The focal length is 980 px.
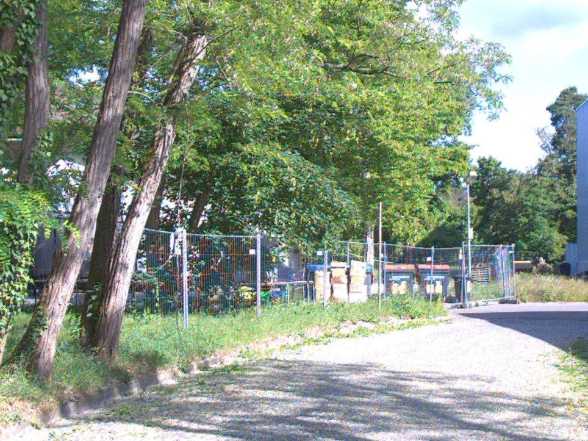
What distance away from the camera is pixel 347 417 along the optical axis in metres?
9.53

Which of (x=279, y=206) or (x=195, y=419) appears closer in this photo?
(x=195, y=419)

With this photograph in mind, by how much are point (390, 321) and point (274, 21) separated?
15.3m

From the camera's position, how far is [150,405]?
10.3 meters

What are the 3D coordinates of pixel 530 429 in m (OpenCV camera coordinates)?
(2.19, 1.84, 9.03)

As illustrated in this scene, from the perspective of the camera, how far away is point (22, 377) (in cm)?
992

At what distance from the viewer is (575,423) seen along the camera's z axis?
931 cm

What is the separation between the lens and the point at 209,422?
9224 mm

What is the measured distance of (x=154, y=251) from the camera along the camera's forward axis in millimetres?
22911

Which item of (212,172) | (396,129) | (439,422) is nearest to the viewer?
(439,422)

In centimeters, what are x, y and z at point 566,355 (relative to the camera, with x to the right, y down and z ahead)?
(447, 211, 1608)

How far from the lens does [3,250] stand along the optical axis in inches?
329

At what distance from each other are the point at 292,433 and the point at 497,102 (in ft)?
51.6

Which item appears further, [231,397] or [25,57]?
[231,397]

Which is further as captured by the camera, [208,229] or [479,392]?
[208,229]

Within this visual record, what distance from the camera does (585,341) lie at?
1855cm

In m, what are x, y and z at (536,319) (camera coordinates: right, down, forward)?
(6.05, 2.37, 24.50)

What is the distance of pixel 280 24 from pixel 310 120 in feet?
39.3

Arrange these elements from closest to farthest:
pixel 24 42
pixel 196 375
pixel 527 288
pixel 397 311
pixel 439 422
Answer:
pixel 24 42 → pixel 439 422 → pixel 196 375 → pixel 397 311 → pixel 527 288

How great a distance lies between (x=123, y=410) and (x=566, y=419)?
4.44 metres

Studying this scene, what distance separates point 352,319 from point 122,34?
45.7 ft

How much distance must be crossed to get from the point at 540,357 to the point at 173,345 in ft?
19.1

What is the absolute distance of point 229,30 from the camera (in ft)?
36.9
